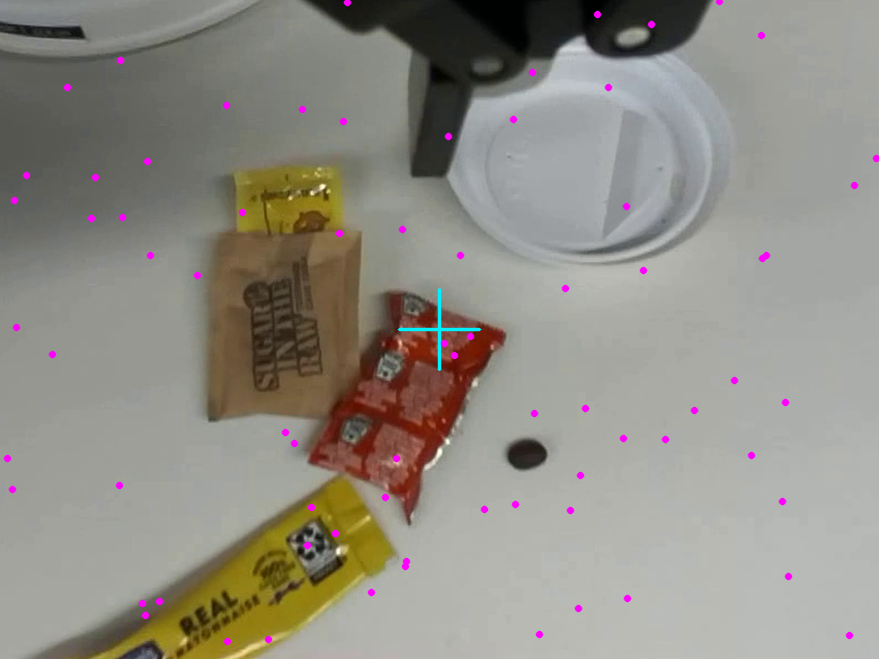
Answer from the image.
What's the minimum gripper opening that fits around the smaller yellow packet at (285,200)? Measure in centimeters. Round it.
2
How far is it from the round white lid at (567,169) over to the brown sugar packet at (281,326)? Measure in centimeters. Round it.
11
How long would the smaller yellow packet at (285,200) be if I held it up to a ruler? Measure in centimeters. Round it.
4
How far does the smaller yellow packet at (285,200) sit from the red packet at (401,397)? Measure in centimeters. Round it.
8
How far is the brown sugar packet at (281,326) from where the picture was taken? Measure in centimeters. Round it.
26
